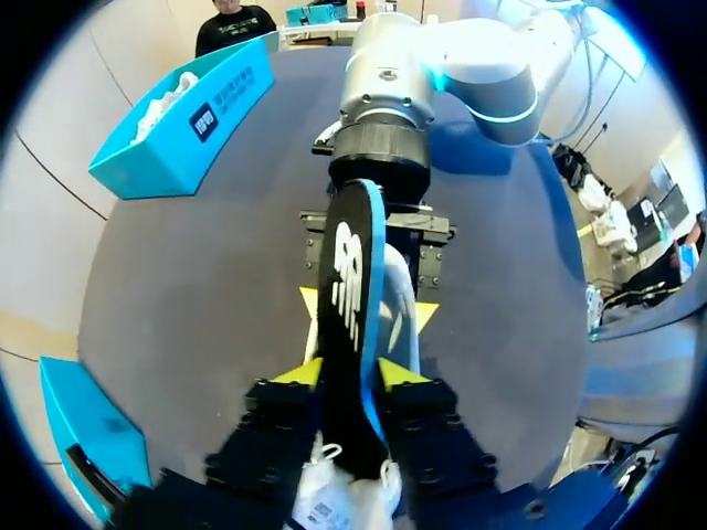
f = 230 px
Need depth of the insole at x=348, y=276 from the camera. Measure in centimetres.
About 11.0 cm.
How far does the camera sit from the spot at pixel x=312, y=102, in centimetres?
Close to 36.3 cm.
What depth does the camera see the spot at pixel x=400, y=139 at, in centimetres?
It's about 11.8 cm away.
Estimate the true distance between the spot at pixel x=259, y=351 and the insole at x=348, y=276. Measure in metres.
approx 0.175 m
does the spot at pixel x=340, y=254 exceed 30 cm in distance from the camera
no
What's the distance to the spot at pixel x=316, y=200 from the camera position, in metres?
0.283 m.
